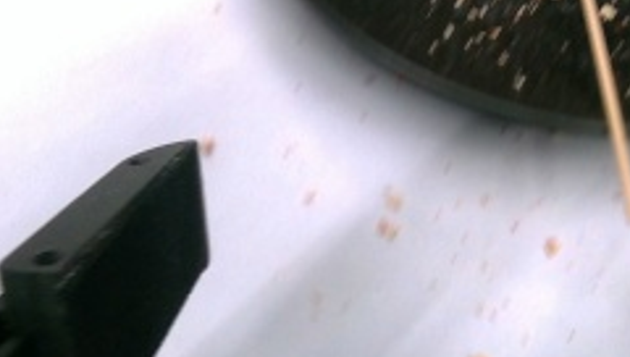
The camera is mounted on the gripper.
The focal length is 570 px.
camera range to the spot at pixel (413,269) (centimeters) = 15
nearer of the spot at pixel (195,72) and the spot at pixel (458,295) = spot at pixel (458,295)
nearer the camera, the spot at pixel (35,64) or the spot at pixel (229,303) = spot at pixel (229,303)
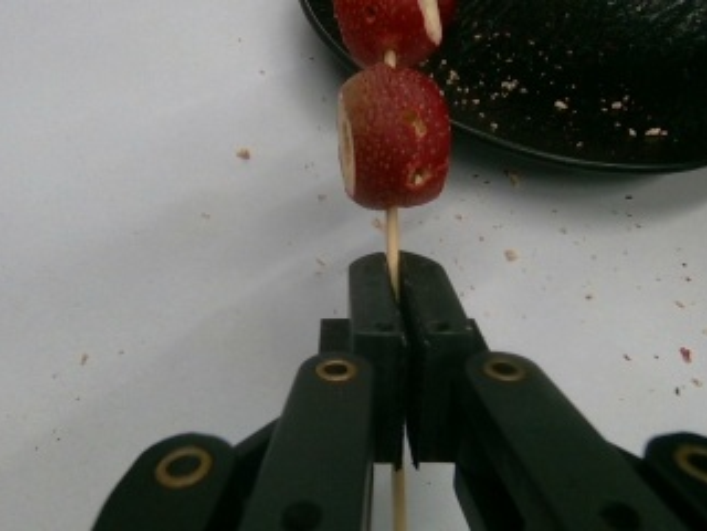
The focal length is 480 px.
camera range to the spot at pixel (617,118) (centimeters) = 19
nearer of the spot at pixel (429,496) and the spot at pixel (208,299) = spot at pixel (429,496)
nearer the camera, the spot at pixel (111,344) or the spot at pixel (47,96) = spot at pixel (111,344)
